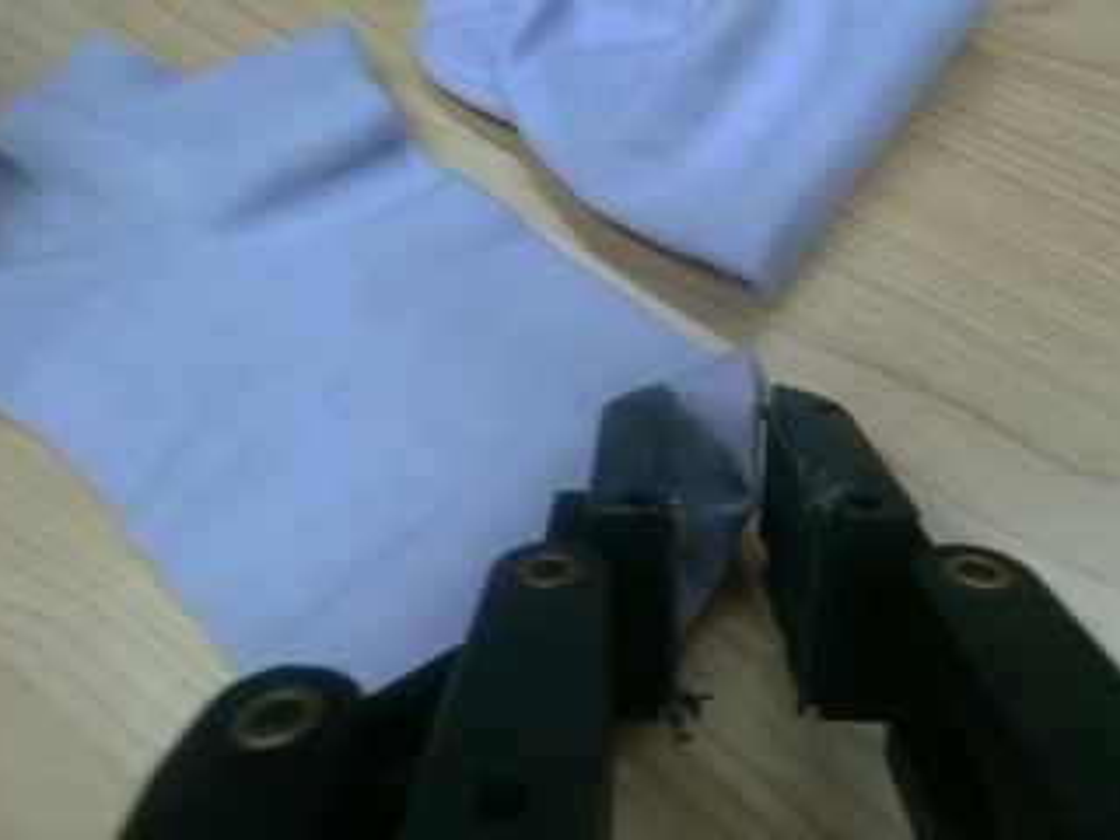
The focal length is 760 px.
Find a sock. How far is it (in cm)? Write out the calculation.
Position in the image: (302, 344)
Edges: (128, 532), (452, 175)
Apparent size = √((452 − 128)² + (532 − 175)²) = 482 px
Actual size ≈ 8.3 cm
Distance from the camera = focal length × actual size ÷ apparent size = 760 × 8.3 ÷ 482 = 13.1 cm
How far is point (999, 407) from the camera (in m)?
0.125
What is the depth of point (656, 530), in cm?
7.4
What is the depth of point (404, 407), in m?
0.126
